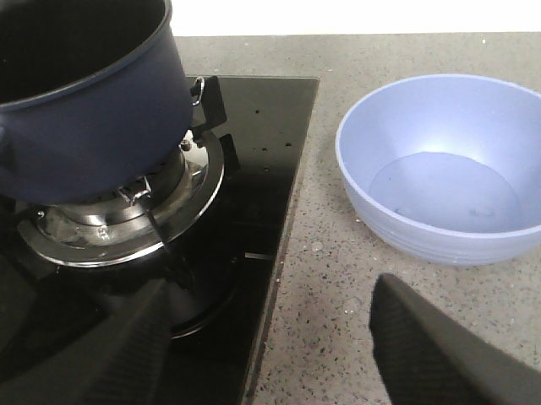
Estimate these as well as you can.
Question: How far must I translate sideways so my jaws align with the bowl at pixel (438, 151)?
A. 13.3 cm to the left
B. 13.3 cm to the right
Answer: B

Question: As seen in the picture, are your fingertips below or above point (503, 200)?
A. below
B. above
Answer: A

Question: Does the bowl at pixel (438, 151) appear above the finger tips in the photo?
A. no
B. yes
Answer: B

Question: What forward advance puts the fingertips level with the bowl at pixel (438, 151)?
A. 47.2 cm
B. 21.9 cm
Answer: B

